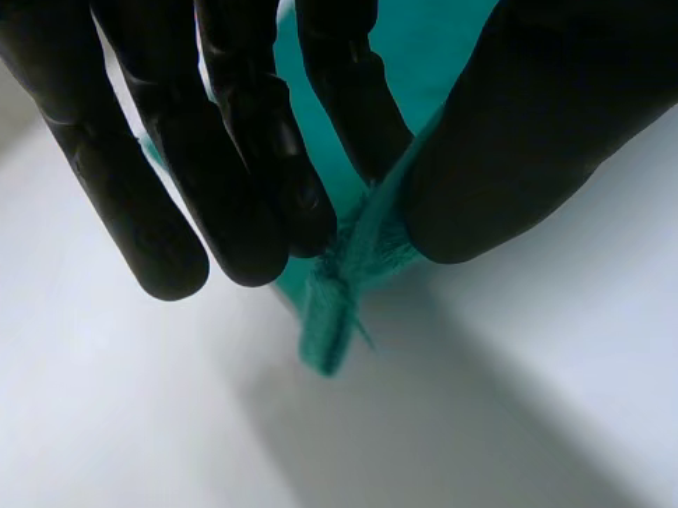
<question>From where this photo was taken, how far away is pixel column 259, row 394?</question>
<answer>27.2 cm.</answer>
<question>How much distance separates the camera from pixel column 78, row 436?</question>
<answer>30.7 cm.</answer>
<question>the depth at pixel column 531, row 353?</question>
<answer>23.3 cm.</answer>
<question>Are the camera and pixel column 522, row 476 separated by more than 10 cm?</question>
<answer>Yep.</answer>
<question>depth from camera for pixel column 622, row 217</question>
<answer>25.3 cm.</answer>
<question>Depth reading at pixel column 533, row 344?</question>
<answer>23.5 cm.</answer>
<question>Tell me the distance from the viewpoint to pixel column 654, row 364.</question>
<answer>21.3 cm.</answer>
